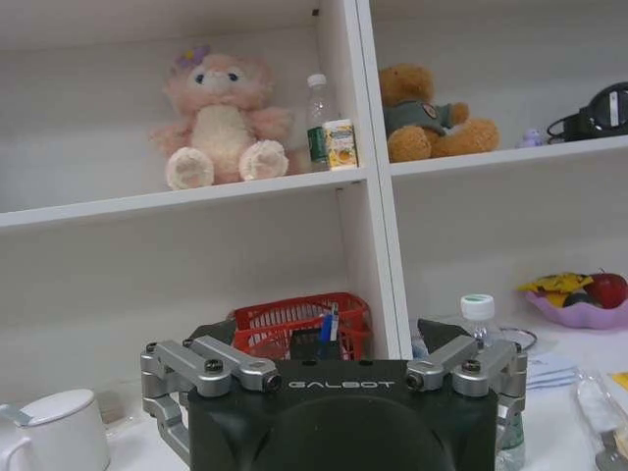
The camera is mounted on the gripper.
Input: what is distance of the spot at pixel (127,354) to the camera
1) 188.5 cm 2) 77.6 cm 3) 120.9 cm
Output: 2
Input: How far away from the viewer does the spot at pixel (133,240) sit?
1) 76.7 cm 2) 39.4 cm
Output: 1
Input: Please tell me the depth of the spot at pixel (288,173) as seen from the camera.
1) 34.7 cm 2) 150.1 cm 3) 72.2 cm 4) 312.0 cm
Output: 3
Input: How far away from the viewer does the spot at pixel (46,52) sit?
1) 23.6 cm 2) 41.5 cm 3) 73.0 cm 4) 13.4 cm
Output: 3
